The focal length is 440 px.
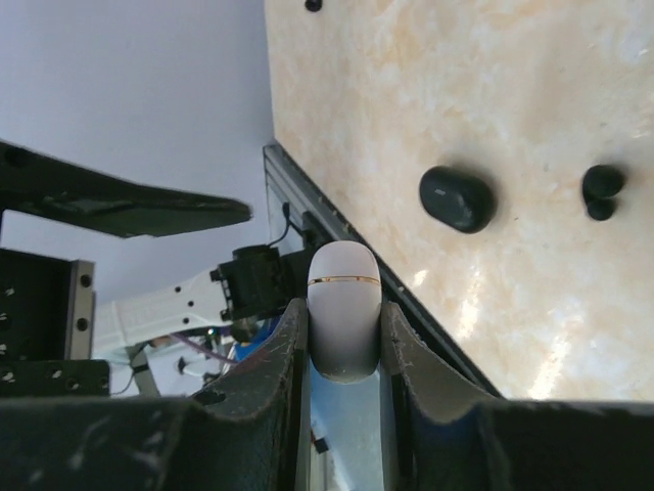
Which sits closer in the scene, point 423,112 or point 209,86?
point 423,112

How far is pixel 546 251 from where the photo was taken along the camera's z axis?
0.25 metres

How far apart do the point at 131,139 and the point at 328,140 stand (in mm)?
358

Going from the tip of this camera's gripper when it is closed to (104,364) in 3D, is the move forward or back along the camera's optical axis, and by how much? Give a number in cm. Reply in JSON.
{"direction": "forward", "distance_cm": 5.3}

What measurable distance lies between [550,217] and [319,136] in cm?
34.9

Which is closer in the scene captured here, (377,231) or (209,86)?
(377,231)

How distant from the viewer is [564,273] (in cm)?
24.2

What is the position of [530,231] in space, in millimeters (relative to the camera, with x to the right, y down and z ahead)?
(124, -8, 259)

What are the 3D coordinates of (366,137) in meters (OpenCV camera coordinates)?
(0.039, -0.105, 0.429)

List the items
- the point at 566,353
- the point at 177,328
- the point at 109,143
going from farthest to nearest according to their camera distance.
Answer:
the point at 109,143, the point at 177,328, the point at 566,353

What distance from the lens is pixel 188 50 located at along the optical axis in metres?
0.67

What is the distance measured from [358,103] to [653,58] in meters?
0.28

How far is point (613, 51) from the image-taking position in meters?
0.19

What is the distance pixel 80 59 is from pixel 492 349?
644 mm

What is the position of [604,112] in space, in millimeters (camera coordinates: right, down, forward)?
(131, -63, 197)

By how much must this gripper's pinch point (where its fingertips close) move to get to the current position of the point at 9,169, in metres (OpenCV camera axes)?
(-0.117, -0.048, 0.011)

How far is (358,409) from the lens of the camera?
644mm

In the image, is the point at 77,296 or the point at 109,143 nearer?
the point at 77,296

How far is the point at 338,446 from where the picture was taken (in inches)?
31.50

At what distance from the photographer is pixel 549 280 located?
9.98 inches

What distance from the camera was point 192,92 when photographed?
2.317ft

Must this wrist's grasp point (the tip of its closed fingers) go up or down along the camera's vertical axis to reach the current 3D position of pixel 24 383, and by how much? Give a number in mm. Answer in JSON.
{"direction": "down", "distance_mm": 30}

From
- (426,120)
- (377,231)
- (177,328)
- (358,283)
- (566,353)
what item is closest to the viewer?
(358,283)

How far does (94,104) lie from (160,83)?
0.319 feet

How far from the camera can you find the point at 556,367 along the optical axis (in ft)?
0.87

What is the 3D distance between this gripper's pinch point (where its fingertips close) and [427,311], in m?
0.27
